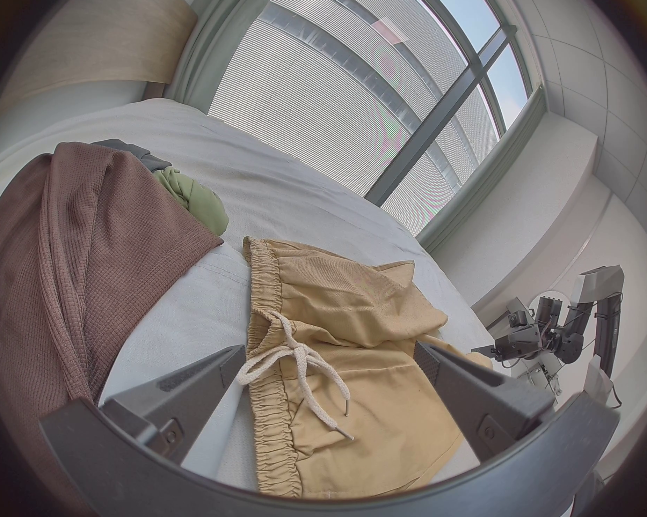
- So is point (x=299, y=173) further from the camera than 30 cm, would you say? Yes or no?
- Yes.
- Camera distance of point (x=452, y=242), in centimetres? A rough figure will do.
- It's roughly 179 cm from the lens.
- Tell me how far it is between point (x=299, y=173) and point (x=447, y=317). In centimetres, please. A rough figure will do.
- They're about 72 cm apart.
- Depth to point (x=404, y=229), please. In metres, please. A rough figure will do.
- About 1.40 m from the camera.
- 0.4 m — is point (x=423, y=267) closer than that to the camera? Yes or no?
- No.
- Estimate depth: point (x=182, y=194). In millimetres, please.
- Roughly 172 mm from the viewpoint.
